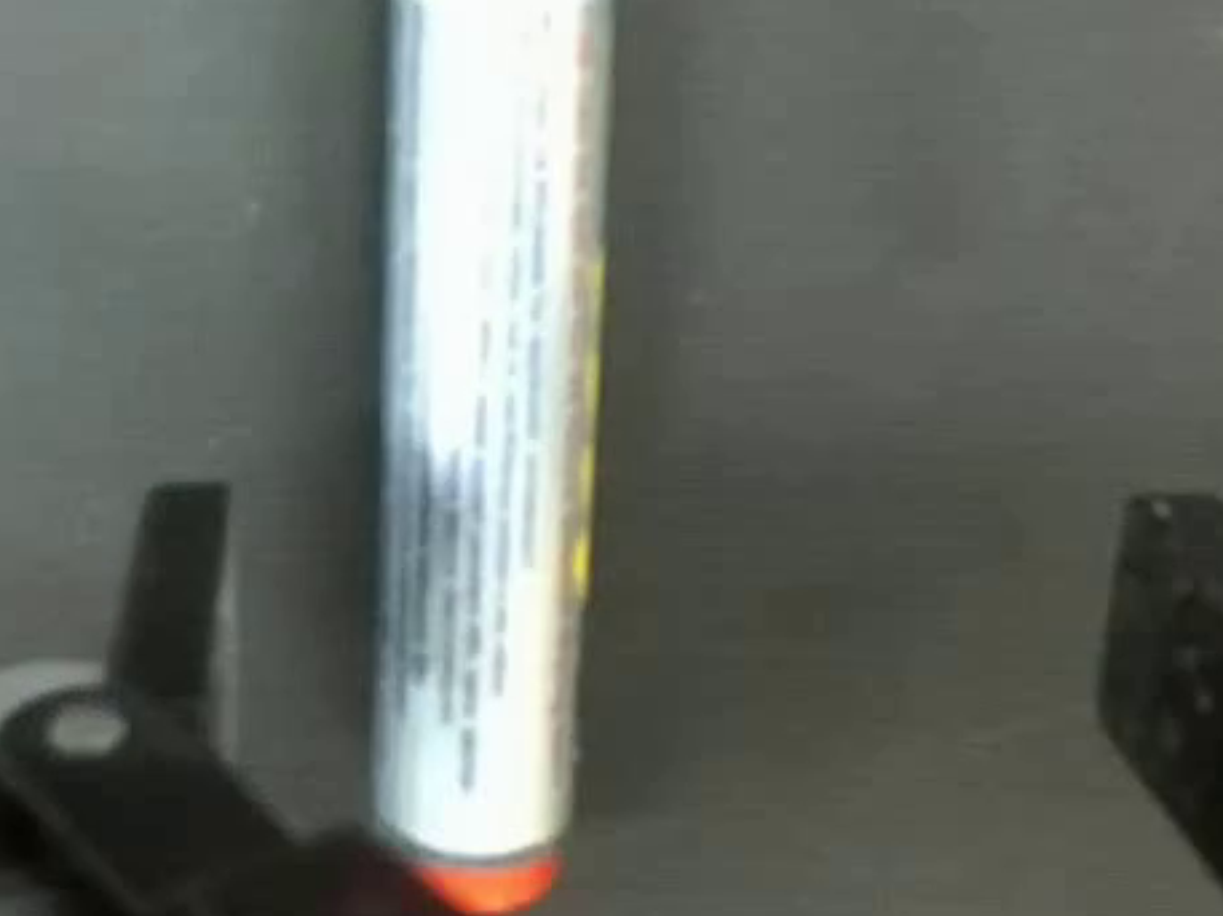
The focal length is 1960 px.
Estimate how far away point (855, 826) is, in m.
0.200
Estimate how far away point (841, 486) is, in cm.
18.7
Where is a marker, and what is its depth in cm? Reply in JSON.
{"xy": [488, 330], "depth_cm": 16.4}
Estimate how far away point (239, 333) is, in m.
0.181
